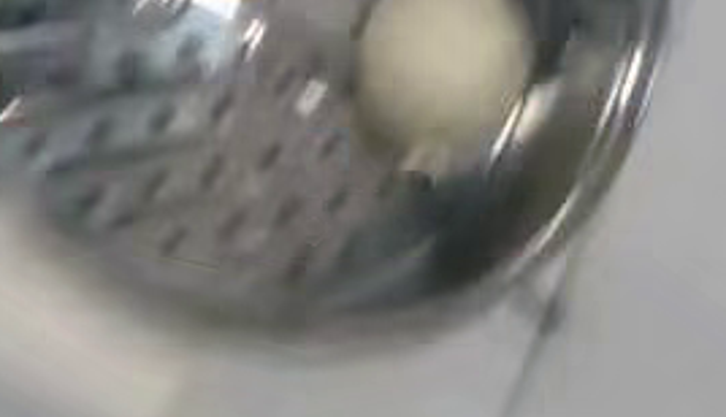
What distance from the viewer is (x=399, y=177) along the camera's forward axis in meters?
0.383

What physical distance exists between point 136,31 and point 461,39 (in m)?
0.122

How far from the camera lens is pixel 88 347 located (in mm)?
272

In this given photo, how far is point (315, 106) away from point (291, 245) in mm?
57

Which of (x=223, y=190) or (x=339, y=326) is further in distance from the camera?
(x=223, y=190)

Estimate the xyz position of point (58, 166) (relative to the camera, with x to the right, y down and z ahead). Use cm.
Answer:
(-11.0, -1.5, 31.6)

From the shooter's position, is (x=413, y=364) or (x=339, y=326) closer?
(x=339, y=326)

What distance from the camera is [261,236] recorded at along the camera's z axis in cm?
35.7

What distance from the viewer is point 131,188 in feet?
1.082

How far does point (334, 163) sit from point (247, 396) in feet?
0.631

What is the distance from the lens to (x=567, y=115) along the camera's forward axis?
13.82 inches

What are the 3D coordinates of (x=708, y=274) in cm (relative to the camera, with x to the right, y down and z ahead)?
(22.1, 4.3, 58.6)

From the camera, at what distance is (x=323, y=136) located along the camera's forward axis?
14.51 inches

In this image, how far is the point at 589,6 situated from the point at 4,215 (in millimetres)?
237

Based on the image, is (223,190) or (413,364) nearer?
(223,190)

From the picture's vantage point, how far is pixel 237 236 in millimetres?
352

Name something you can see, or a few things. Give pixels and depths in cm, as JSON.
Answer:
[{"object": "steamer", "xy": [117, 90], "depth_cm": 32.7}, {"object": "bun", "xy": [445, 52], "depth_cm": 34.5}]

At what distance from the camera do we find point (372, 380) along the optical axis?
54.5 centimetres
